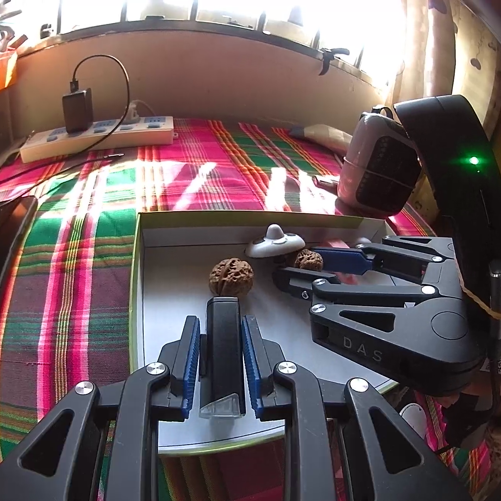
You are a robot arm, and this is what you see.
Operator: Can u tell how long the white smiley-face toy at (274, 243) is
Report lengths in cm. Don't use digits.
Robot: four centimetres
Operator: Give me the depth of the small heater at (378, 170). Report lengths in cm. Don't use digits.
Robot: twenty-two centimetres
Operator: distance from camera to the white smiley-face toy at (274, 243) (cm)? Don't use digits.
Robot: sixteen centimetres
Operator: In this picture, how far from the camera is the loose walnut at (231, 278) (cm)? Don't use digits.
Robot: fifteen centimetres
